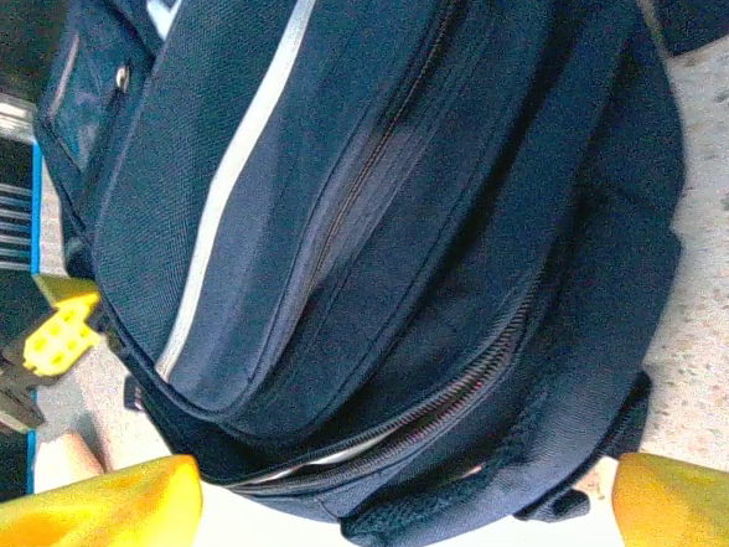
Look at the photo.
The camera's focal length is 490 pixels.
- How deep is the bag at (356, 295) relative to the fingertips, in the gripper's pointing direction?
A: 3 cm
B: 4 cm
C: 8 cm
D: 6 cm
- C: 8 cm
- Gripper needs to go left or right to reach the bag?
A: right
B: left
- B: left
